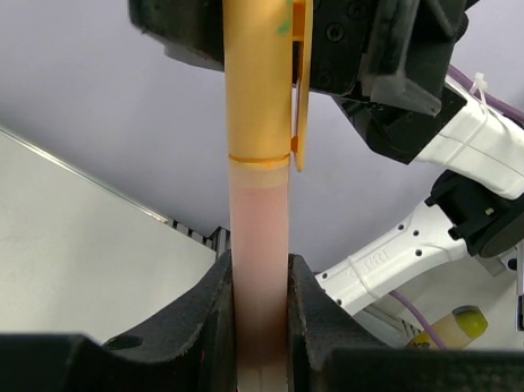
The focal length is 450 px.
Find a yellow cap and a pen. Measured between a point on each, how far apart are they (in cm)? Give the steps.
Yellow cap: pixel (471, 320), depth ≈ 87.7 cm
Pen: pixel (264, 18), depth ≈ 8.5 cm
Offset across the image ≈ 45.5 cm
Depth offset = 87.7 − 8.5 = 79.2 cm
Straight-line distance = √(offset across the image² + depth offset²) = √(45.5² + 79.2²) = 91.3 cm
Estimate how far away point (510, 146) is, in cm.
36.2
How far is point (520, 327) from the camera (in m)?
0.635
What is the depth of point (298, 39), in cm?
9.5
